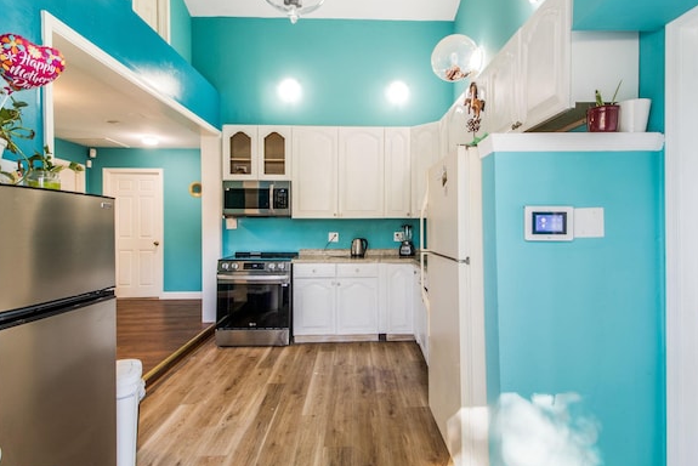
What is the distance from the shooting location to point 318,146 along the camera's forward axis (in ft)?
13.0

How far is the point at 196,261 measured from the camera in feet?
18.7

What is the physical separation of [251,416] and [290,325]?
1382mm

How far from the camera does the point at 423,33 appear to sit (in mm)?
4196

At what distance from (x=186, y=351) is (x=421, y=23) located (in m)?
4.44

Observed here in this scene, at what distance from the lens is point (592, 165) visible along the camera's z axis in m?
1.40

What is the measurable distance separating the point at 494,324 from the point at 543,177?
641 millimetres

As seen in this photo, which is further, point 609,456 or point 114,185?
point 114,185

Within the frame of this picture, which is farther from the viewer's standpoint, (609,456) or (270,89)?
(270,89)

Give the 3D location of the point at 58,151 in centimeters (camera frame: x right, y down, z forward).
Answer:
(-409, -116, 516)

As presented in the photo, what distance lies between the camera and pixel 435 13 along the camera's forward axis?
4.08 m

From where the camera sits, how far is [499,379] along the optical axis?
1.41 metres

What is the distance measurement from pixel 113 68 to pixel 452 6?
3497 millimetres

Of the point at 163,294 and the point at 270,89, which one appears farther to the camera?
the point at 163,294

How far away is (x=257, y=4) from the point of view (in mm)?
4044

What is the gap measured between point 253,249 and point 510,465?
3506 mm

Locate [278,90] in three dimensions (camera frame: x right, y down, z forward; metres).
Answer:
(-0.83, -1.69, 4.23)

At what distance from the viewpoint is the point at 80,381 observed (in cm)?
125

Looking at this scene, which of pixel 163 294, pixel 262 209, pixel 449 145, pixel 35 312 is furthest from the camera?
pixel 163 294

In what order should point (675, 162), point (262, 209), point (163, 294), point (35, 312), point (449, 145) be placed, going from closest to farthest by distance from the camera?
point (35, 312) < point (675, 162) < point (449, 145) < point (262, 209) < point (163, 294)

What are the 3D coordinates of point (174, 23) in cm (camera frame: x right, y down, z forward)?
(-182, -219, 378)

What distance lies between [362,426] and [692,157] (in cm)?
213

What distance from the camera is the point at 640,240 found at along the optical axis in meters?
1.40
